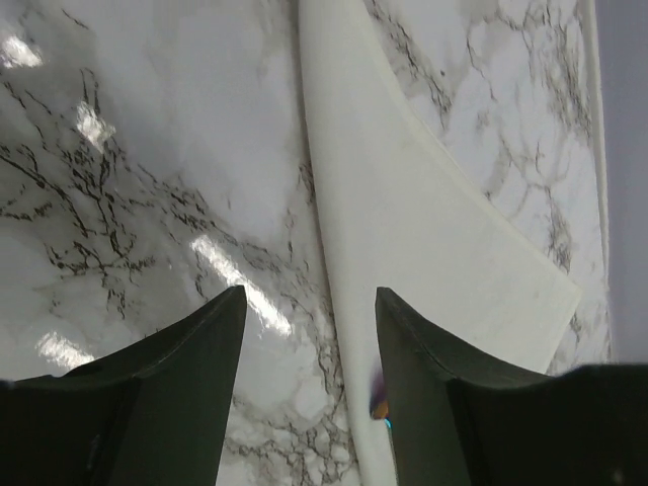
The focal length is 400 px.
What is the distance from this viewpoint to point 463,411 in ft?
0.18

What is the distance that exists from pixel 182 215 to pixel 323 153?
77 millimetres

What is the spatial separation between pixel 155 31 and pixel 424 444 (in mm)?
163

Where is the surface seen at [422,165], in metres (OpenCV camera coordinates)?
(0.061, -0.052, 0.251)

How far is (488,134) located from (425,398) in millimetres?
255

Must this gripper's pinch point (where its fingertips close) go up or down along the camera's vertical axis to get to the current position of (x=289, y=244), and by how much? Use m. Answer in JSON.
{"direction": "up", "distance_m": 0.020}

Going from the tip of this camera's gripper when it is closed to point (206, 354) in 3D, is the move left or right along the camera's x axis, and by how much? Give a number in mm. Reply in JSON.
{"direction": "left", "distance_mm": 24}

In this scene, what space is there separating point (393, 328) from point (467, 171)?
0.20 metres

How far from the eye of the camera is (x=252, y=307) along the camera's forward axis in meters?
0.21

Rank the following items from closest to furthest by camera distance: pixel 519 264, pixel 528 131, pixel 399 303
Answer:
pixel 399 303, pixel 528 131, pixel 519 264

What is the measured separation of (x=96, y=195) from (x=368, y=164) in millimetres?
137

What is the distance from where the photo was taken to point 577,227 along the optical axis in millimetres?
413

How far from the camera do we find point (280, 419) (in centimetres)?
24.4

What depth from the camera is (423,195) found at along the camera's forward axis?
0.26 meters

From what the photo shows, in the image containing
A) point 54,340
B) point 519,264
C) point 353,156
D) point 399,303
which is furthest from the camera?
point 519,264

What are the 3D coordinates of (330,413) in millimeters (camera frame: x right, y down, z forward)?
(3, 113, 269)

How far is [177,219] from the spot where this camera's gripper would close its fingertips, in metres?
0.07

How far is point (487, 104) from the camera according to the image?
0.892ft

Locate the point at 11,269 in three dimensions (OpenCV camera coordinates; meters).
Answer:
(-0.116, 0.008, 0.144)

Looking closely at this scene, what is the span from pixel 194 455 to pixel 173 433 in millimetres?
17

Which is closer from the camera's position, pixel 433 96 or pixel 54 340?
pixel 54 340

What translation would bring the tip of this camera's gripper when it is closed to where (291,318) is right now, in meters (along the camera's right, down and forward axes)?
(-0.014, 0.021, 0.077)

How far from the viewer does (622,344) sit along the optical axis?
61.2 centimetres

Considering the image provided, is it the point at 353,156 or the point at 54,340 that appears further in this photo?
the point at 353,156

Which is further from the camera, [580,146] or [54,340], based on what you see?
[580,146]

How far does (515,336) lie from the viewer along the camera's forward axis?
1.289ft

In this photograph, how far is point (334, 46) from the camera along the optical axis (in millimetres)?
192
